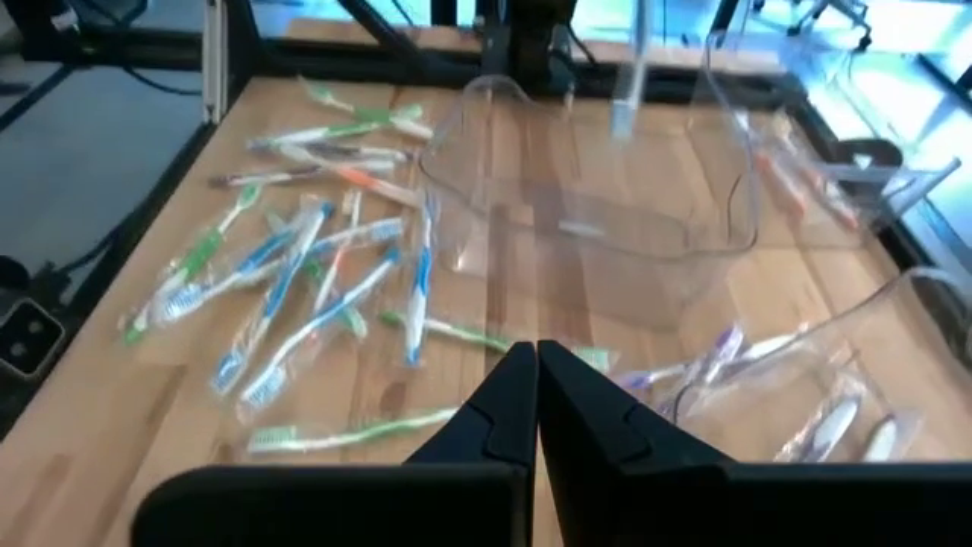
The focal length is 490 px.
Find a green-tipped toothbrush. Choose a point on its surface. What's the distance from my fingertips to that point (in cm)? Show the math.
Where the fingertips would meet: at (543, 357), depth ≈ 10.9 cm
Green-tipped toothbrush: at (193, 260), depth ≈ 41.4 cm
Ahead = object depth - fingertip depth = 41.4 - 10.9 = 30.5 cm
Right of the fingertips ≈ -26.7 cm
Down from the fingertips ≈ -2.9 cm
Straight-line distance = sqrt(ahead^2 + right^2 + down^2) = sqrt(30.5^2 + (-26.7)^2 + (-2.9)^2) = 40.6 cm
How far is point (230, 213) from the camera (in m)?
0.456
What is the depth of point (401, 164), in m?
0.520
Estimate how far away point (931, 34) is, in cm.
296.4
